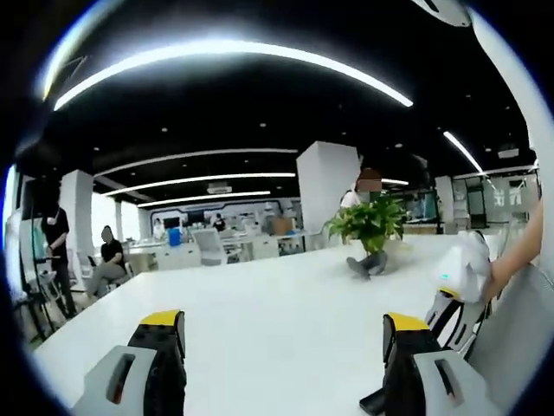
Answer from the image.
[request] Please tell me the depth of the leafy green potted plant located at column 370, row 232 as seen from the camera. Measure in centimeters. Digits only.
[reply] 67.5
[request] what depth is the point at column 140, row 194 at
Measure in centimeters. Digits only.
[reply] 430.8
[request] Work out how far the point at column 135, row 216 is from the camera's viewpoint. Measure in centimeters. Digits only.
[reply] 427.4
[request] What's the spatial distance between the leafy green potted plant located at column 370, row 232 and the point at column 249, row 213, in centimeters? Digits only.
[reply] 477.0
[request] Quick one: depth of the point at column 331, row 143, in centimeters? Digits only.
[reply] 327.9
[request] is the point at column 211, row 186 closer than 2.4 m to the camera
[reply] no
